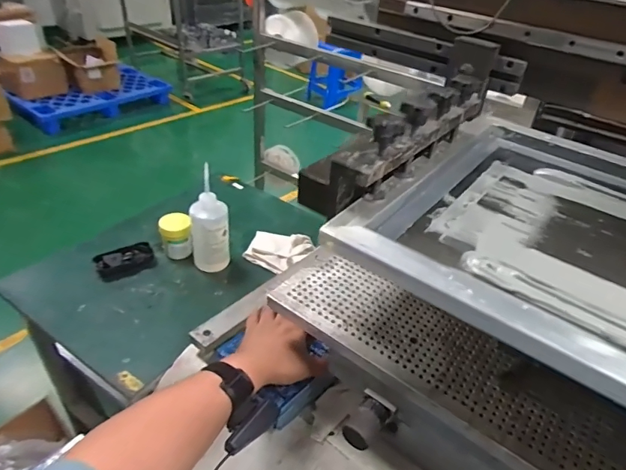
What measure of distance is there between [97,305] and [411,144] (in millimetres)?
682

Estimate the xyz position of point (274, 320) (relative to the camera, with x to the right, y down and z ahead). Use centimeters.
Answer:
(-5.6, 12.7, 65.1)

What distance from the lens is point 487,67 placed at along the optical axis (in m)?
0.658

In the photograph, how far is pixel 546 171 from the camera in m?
0.571

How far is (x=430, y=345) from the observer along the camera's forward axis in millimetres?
513

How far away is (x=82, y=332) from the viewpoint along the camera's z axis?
2.606ft

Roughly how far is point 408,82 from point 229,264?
2.965 feet

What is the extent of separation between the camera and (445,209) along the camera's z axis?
18.87 inches

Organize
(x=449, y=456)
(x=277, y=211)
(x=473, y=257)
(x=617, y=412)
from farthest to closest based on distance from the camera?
(x=277, y=211), (x=449, y=456), (x=617, y=412), (x=473, y=257)

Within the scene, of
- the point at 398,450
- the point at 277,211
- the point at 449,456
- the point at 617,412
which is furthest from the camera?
the point at 277,211

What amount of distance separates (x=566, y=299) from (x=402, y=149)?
0.204 meters

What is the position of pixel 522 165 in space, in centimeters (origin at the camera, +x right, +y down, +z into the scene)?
(28.3, -9.4, 58.2)

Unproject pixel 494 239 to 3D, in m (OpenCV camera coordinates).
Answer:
(0.185, 0.005, 0.438)

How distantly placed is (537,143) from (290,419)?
1.741 feet

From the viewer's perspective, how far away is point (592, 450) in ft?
1.378

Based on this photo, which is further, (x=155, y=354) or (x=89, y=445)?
(x=155, y=354)

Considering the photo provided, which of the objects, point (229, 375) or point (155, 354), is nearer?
point (229, 375)

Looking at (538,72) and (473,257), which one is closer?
(473,257)

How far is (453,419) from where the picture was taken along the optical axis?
17.35 inches

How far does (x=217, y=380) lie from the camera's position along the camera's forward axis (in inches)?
20.12

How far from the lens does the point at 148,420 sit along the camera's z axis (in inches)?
17.66

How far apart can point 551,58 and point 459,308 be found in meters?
0.476

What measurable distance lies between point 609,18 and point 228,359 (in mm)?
654
